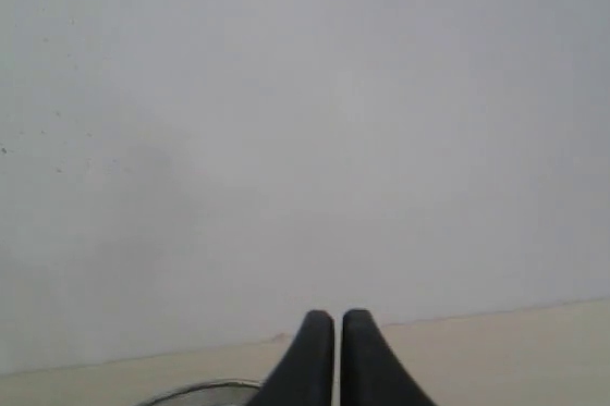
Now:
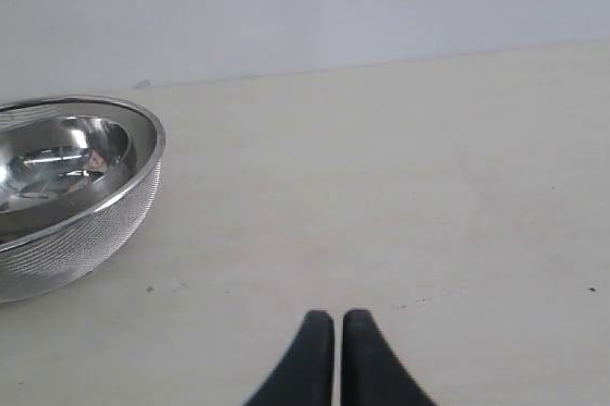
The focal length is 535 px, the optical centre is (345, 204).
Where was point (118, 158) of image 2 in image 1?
out of view
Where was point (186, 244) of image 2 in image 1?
out of view
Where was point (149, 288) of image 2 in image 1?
out of view
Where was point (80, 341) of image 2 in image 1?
out of view
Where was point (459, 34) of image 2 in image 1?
[573, 296]
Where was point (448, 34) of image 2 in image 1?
[561, 296]
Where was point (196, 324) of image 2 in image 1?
out of view
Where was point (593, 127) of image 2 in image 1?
out of view
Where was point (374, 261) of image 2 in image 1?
out of view
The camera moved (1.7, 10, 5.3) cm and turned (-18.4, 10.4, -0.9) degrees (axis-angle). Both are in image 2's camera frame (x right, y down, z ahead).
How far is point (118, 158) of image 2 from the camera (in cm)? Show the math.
In image 1: out of view, so can't triangulate
Depth ≈ 43.9 cm
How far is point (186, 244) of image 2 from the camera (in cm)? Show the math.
In image 1: out of view, so can't triangulate
Depth ≈ 41.2 cm
